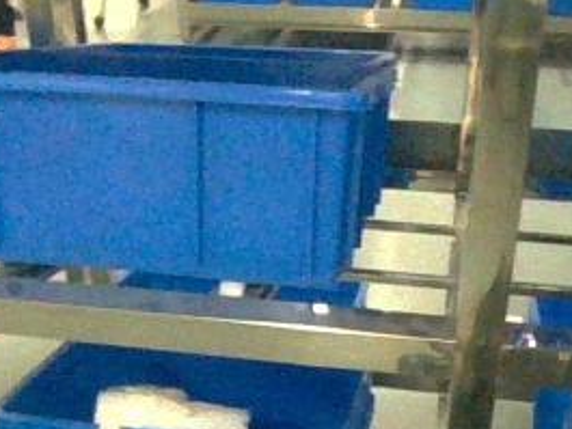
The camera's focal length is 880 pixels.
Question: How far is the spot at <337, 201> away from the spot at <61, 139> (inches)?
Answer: approx. 10 inches

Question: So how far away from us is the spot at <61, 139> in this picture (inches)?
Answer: approx. 30 inches

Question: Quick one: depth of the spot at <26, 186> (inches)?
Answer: approx. 31 inches

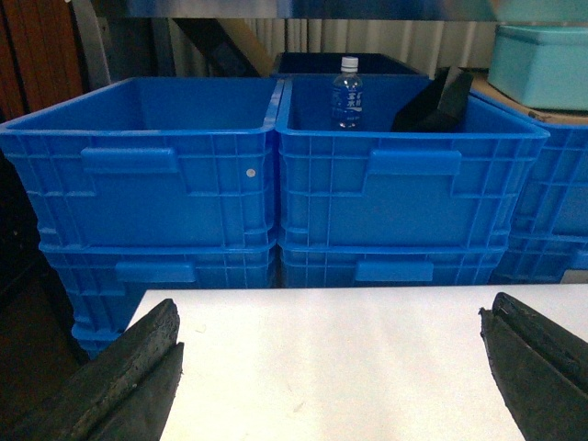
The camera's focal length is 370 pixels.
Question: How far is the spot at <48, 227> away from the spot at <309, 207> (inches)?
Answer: approx. 13 inches

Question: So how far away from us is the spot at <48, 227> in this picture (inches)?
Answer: approx. 18 inches

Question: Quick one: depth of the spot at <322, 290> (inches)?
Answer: approx. 20 inches

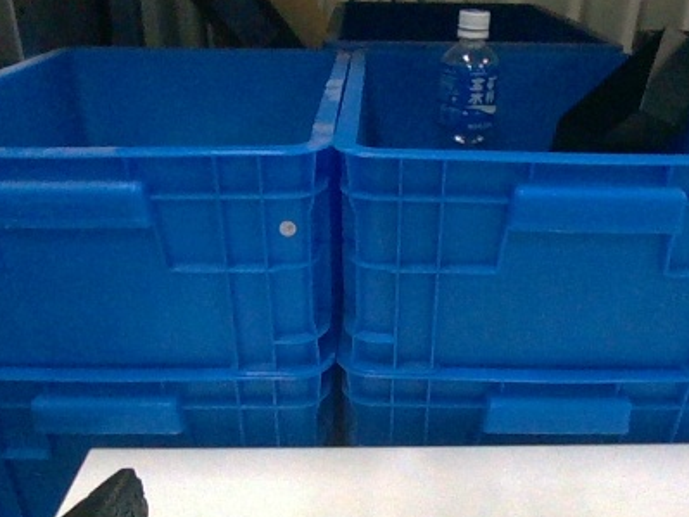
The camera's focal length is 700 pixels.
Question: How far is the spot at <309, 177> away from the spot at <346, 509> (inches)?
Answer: approx. 8 inches

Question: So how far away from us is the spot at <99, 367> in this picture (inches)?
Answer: approx. 19 inches

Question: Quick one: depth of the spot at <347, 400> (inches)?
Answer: approx. 20 inches

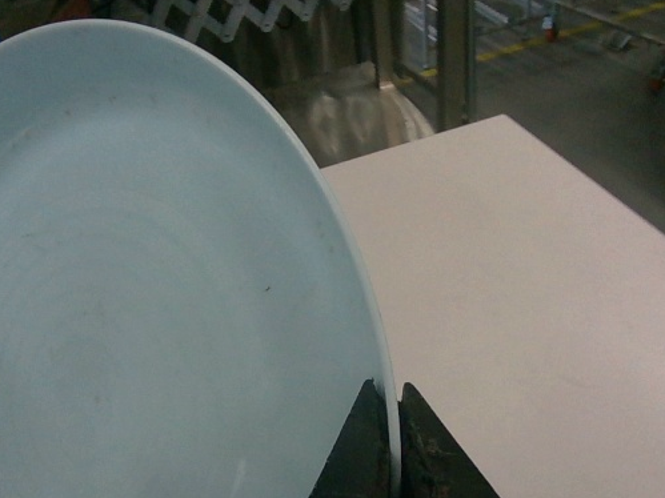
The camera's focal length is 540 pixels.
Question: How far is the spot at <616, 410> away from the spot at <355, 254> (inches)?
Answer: approx. 14 inches

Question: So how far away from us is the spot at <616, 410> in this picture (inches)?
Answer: approx. 14 inches

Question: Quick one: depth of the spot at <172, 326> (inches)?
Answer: approx. 5 inches

